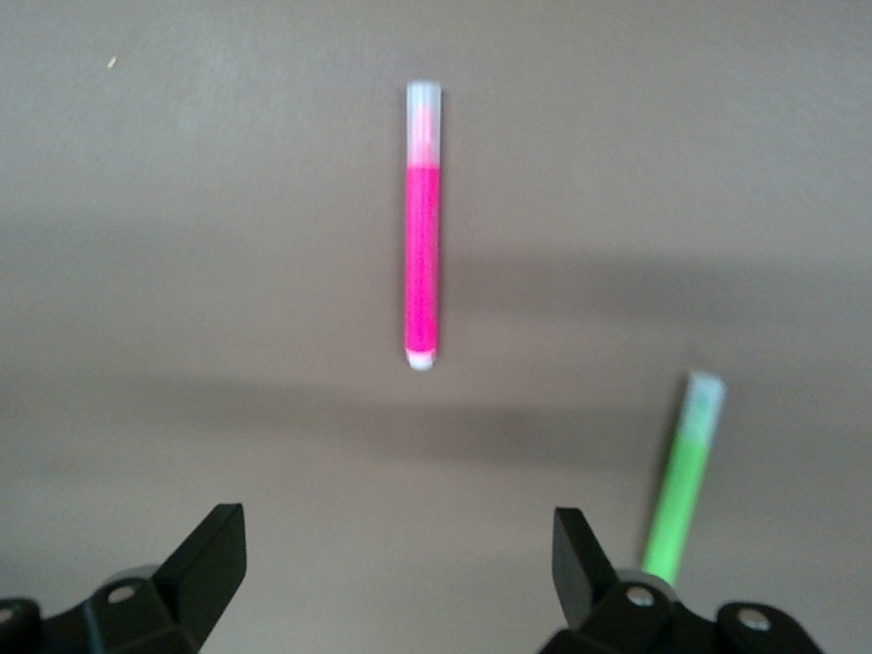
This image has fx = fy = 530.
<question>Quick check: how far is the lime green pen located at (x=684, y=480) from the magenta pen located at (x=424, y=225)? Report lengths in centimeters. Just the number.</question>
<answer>19.8</answer>
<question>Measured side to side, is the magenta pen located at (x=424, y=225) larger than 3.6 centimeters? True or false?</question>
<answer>False</answer>
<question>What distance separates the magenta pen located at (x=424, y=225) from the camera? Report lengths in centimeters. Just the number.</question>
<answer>25.4</answer>
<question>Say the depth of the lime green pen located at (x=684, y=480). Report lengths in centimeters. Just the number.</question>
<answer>28.9</answer>
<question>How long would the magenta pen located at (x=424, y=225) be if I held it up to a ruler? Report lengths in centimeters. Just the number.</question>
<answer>13.8</answer>
